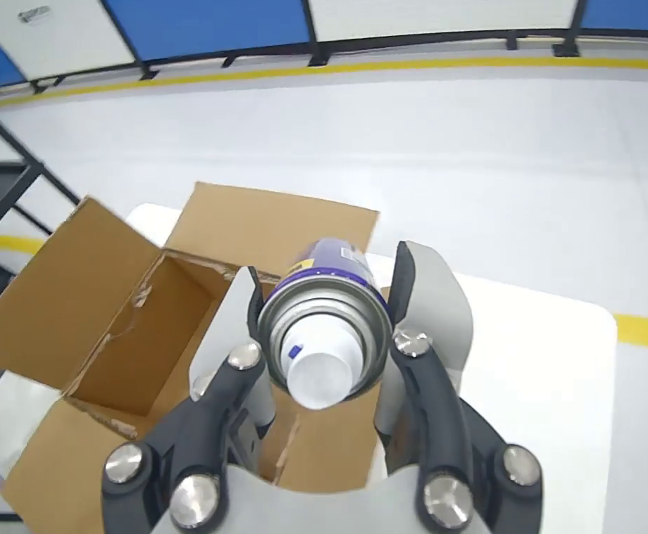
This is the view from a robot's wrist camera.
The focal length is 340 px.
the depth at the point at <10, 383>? That's 615 millimeters.
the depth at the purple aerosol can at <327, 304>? That's 104 millimeters.
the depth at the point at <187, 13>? That's 2200 millimeters.
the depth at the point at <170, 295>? That's 542 millimeters.
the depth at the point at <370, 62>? That's 2084 millimeters.
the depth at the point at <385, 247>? That's 1325 millimeters.
